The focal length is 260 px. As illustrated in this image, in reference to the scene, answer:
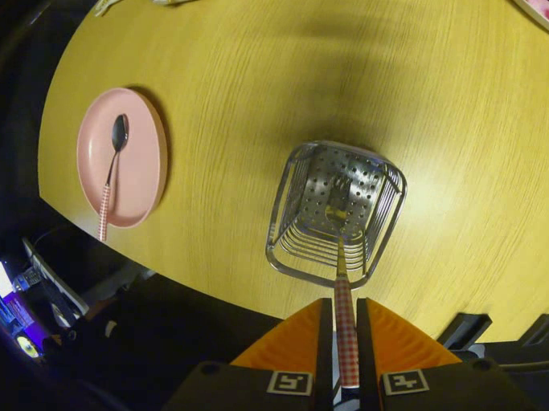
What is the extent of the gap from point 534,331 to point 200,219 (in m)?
0.554

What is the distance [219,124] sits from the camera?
10.91 inches

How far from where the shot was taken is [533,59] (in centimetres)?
13.0

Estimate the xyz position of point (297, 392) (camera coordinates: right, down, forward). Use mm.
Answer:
(1, 64, 60)

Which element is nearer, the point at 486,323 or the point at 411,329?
the point at 411,329

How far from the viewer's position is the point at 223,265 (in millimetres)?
338

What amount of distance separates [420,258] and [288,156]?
0.621 feet

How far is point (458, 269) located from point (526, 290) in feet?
0.436

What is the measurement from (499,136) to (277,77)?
238mm

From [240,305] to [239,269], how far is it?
7.6 cm

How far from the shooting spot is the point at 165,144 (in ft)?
0.989

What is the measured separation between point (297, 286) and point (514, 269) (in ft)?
0.911

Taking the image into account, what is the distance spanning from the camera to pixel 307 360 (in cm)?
8.3

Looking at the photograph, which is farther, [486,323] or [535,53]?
[486,323]

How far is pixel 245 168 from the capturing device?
0.282m

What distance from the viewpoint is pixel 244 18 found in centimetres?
23.3

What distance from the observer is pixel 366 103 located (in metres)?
0.220

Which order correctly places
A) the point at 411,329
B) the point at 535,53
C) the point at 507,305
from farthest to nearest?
the point at 507,305, the point at 535,53, the point at 411,329

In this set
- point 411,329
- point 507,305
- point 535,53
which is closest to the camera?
point 411,329

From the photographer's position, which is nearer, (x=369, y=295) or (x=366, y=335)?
(x=366, y=335)

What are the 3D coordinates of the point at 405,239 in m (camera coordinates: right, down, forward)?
(0.134, 0.042, 0.248)

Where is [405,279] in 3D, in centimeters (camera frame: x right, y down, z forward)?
(14.5, 10.0, 26.3)

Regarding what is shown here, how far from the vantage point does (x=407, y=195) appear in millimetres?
230
